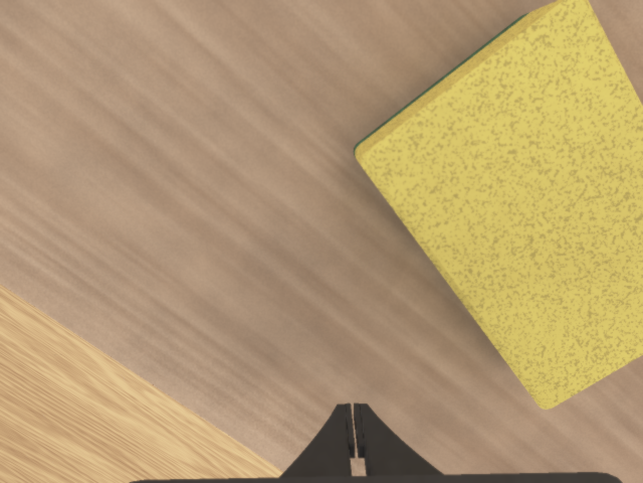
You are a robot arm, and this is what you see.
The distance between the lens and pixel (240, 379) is 18.7 centimeters.
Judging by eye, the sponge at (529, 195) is 13.1 centimeters from the camera.
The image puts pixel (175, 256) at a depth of 16.9 centimeters.
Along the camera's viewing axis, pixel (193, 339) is 18.0 centimeters out.
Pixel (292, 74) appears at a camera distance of 15.0 centimeters.
